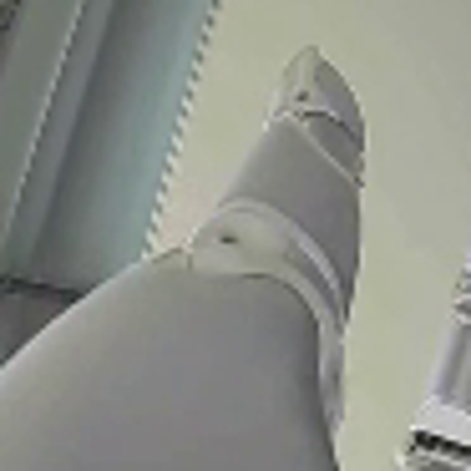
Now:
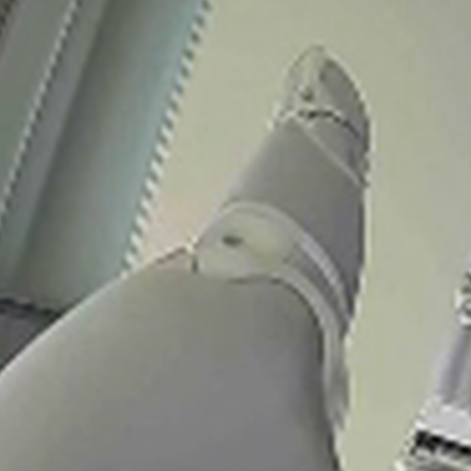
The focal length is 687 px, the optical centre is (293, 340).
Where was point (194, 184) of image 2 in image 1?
[212, 161]
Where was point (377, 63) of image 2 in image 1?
[389, 44]
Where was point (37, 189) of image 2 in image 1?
[55, 170]
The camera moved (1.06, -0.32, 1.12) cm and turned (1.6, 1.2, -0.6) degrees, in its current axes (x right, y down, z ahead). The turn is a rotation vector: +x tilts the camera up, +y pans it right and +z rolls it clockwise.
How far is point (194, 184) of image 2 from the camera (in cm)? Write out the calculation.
Match in image 1: (212, 161)
Lens distortion: too large to triangulate
Depth by eye ≈ 129.4 cm
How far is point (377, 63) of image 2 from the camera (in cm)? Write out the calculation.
Match in image 1: (389, 44)
Lens distortion: too large to triangulate
Depth by eye ≈ 116.9 cm
